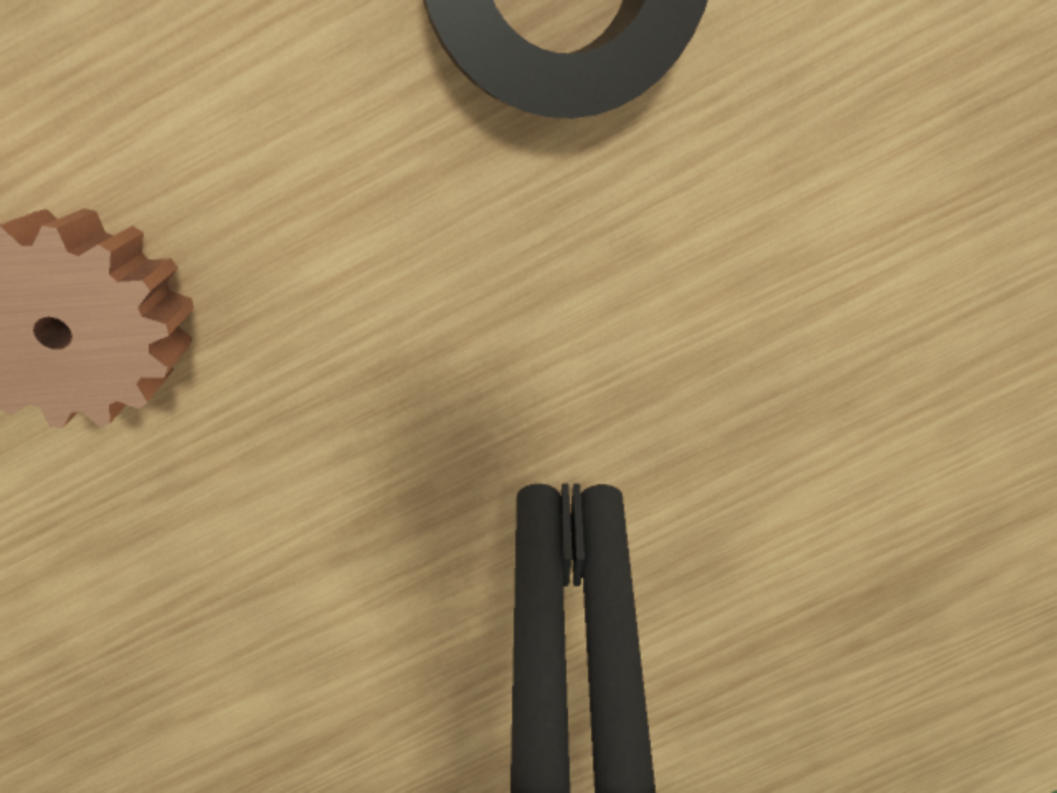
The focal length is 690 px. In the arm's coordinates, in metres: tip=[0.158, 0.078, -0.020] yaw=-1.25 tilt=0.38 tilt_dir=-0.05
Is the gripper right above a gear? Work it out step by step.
Gear: at (94, 314)
Spot straight below the gripper: (541, 417)
Gap right in the picture ≈ -0.095 m
Gap up in the picture ≈ 0.038 m
Picture right, in the arm's axes = (cos(yaw), sin(yaw)) = (cos(-1.25), sin(-1.25)) = (0.315, -0.949)
Picture up, in the arm's axes = (-sin(yaw), cos(yaw)) = (0.949, 0.315)
Move = gap right × picture right + gap up × picture up = -0.095 × (0.315, -0.949) + 0.038 × (0.949, 0.315) = (0.006, 0.102) m
New position = tip + move = (0.158, 0.078) + (0.006, 0.102) = (0.164, 0.180) m
Length of the move = √(0.006² + 0.102²) = 0.102 m
Lined up (within 0.02 m)? 0.102 ≥ 0.02, so no
